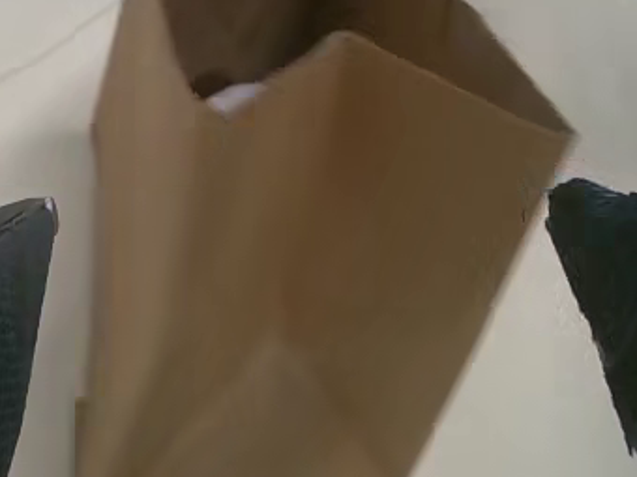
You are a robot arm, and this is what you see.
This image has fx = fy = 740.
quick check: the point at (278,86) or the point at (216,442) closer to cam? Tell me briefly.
the point at (278,86)

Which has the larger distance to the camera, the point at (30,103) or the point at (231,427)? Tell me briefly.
The point at (30,103), I'd say.

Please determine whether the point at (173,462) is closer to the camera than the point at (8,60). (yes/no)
yes

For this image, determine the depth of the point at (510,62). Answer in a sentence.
Its depth is about 19.3 cm.

